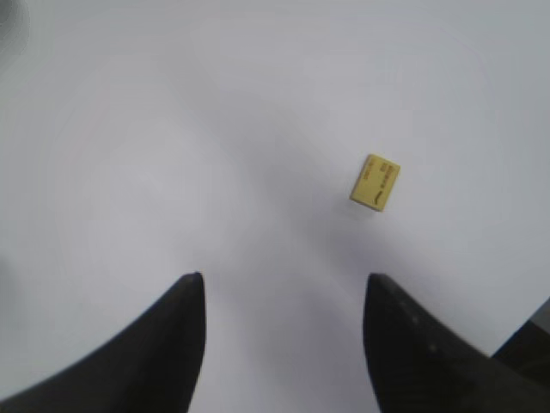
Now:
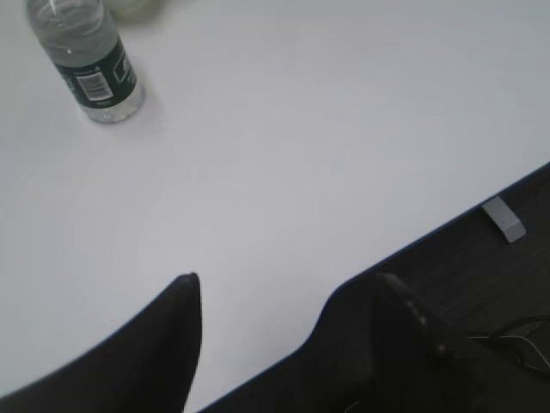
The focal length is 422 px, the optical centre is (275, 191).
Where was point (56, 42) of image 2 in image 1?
out of view
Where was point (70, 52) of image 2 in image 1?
out of view
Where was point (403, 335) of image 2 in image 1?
on the gripper
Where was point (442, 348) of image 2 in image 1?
on the gripper
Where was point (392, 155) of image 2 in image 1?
hidden
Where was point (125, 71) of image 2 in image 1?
out of view
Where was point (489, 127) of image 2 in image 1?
[505, 219]
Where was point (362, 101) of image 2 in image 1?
[323, 204]
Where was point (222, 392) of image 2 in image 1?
out of view
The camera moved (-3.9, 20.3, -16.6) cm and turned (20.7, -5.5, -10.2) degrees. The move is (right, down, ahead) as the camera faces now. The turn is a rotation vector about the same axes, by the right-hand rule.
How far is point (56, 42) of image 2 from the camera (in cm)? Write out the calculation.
Match in image 1: out of view, so can't triangulate
Depth by eye ≈ 32.4 cm
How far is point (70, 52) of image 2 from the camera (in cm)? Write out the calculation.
Match in image 1: out of view, so can't triangulate
Depth by eye ≈ 33.3 cm
